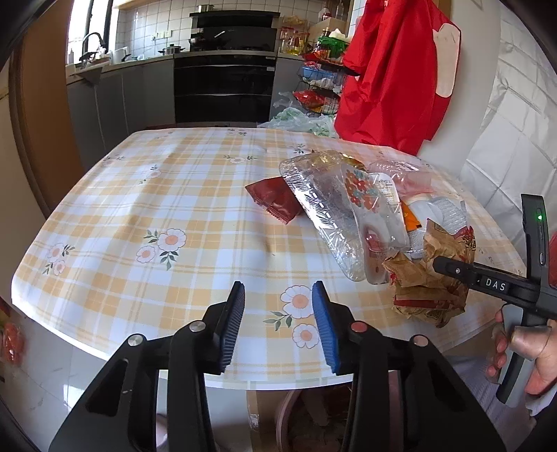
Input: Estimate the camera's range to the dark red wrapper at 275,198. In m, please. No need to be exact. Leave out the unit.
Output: 0.26
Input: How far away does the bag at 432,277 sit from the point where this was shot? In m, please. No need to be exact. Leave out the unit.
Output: 0.18
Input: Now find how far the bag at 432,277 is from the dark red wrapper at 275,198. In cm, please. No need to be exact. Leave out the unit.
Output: 20
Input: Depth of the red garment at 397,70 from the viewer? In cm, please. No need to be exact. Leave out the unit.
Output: 41
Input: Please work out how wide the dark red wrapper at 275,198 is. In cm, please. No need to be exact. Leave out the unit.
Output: 4
